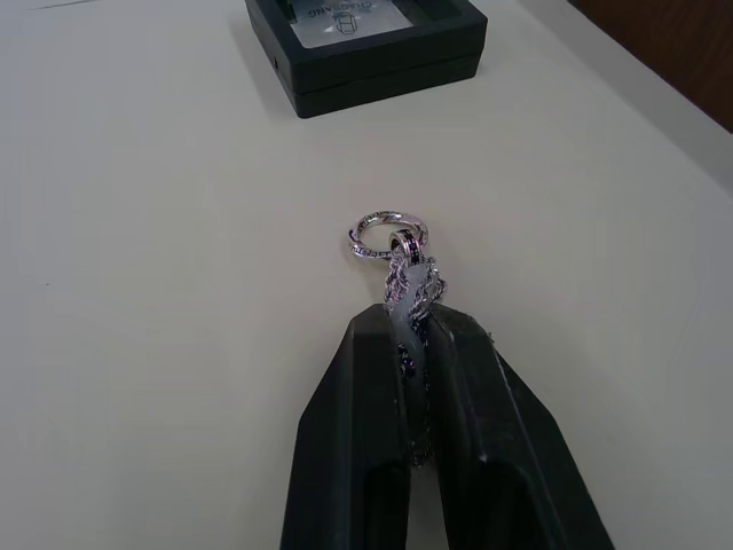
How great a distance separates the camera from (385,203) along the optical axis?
0.425 ft

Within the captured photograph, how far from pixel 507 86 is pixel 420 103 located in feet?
0.114

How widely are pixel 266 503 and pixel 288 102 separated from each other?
128 millimetres

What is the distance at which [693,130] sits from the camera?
14.9 cm

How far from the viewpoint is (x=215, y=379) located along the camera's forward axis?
3.93 inches

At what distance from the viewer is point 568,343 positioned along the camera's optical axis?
4.05 inches

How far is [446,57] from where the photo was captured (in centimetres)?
14.9

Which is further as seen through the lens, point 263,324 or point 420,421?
point 263,324

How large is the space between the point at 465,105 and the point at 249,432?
0.128 m

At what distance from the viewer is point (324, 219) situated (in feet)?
0.414

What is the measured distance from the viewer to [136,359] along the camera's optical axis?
103 mm

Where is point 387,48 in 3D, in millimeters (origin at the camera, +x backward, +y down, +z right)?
(-139, -69, 7)

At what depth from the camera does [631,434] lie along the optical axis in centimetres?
9.1

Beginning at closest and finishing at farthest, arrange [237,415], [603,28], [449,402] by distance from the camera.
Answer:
[449,402] → [237,415] → [603,28]

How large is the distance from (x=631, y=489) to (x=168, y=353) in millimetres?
101

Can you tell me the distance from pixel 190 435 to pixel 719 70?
0.598ft

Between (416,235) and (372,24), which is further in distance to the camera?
(372,24)

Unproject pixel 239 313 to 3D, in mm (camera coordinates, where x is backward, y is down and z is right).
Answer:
(-109, 10, -31)

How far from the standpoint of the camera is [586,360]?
3.95 inches

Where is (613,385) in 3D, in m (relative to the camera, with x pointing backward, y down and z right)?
(-0.097, 0.024, 0.054)

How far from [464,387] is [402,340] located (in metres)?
0.025

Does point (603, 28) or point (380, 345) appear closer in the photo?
point (380, 345)

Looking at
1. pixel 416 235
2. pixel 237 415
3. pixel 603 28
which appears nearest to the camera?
pixel 237 415
